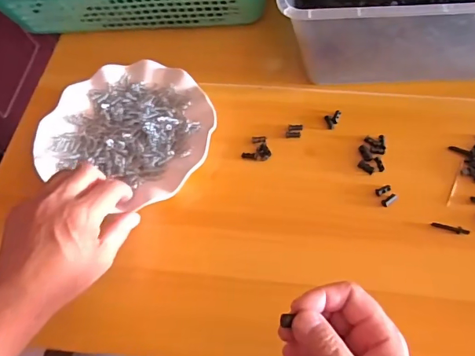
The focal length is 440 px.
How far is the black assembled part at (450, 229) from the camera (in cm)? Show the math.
Edges: (430, 225), (470, 233)
Actual size ≈ 4.0 cm
Size in the image = √((470 − 430)² + (233 − 225)²) = 41 px
Distance from the camera = focal length × actual size / size in the image = 440 × 4.0 / 41 = 42.9 cm
